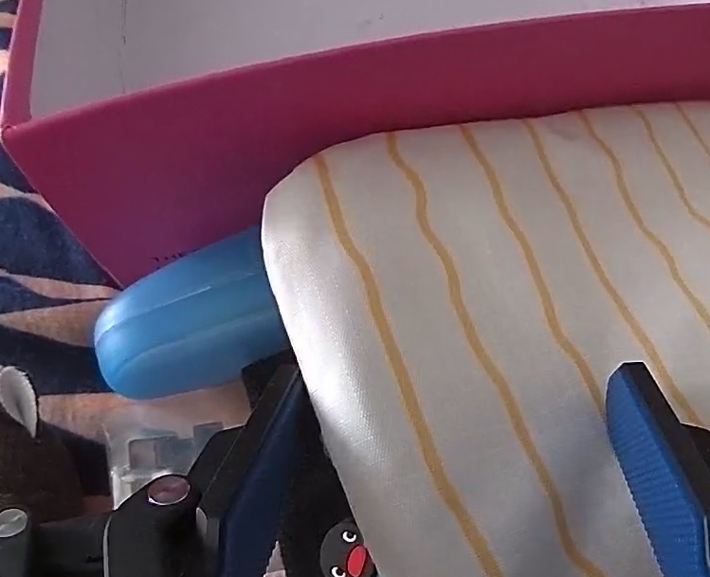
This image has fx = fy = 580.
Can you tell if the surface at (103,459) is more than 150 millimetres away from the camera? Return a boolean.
True

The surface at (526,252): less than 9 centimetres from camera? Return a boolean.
False

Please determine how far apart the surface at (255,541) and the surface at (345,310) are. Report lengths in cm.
Approx. 5.2 centimetres.

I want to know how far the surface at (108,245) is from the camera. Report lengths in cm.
Approx. 17.0 centimetres.

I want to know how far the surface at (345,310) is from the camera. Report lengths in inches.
Approx. 4.7 inches.

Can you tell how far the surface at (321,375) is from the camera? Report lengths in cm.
Approx. 11.6 centimetres.

